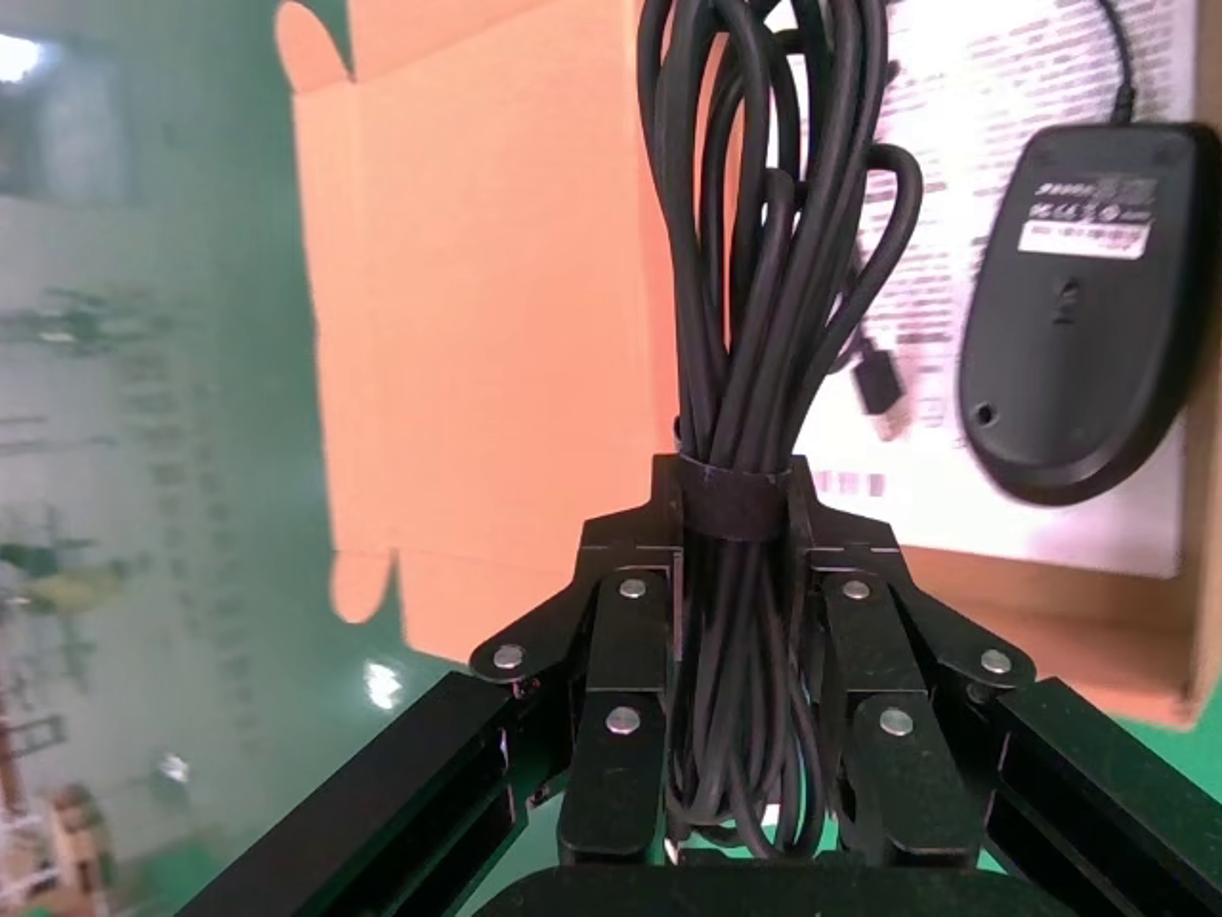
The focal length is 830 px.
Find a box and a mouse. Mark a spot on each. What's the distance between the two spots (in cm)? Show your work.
Box: pixel (1095, 631), depth: about 25.1 cm
Mouse: pixel (1079, 304), depth: about 23.2 cm
Offset in the image plane: about 9.6 cm
Depth offset = 25.1 - 23.2 = 1.9 cm
Straight-line distance = sqrt(offset in the image plane^2 + depth offset^2) = sqrt(9.6^2 + 1.9^2) = 9.8 cm
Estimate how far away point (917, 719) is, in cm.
9.4
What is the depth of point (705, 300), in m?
0.141
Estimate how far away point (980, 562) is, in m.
0.274
